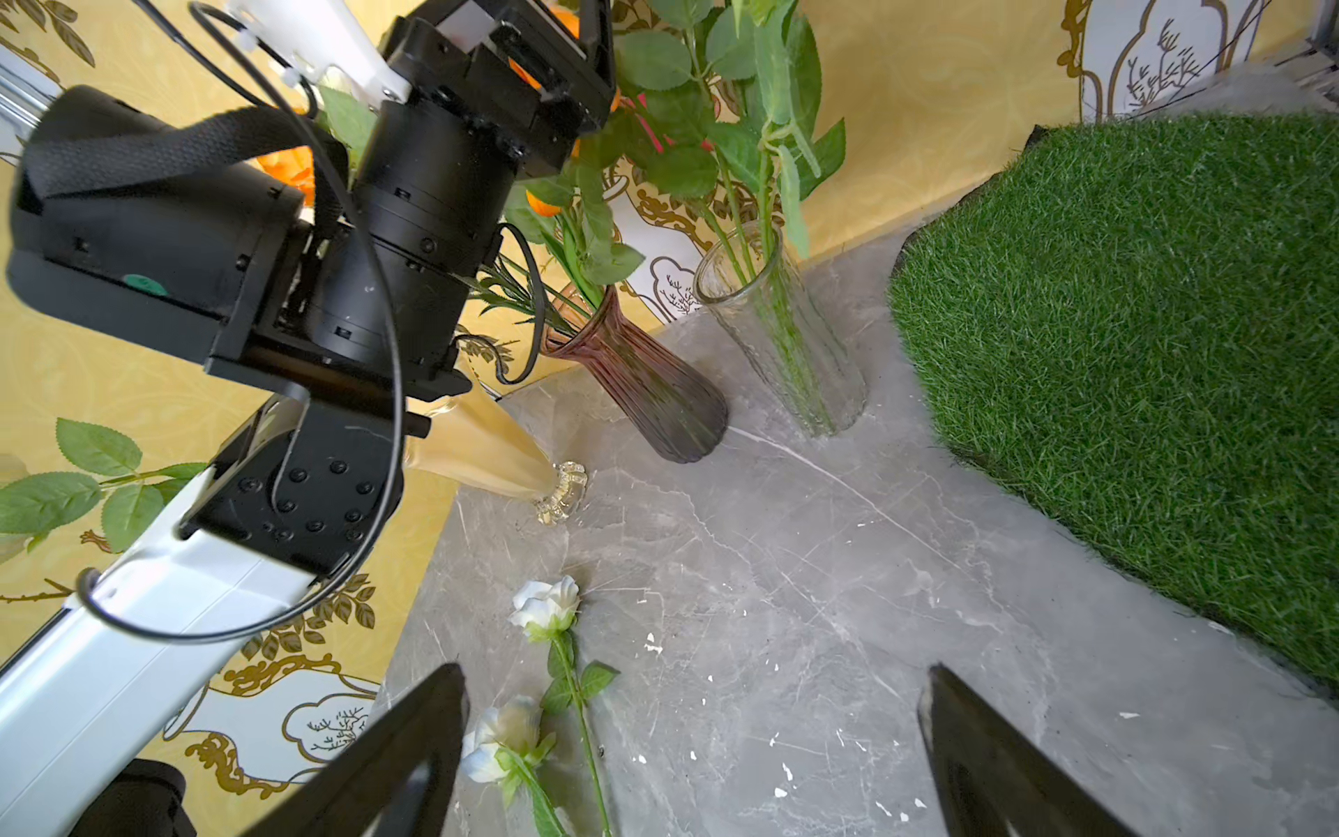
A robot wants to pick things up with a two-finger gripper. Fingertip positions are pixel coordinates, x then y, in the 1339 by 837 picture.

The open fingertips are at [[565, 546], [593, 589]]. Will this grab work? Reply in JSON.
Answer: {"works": false, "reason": "misses"}

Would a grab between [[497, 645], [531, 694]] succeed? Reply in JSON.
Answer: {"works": false, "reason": "misses"}

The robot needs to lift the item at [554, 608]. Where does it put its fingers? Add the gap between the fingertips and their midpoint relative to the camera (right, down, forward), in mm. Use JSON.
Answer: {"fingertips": [[545, 653], [565, 566]], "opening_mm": 85, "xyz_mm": [-140, 190, 511]}

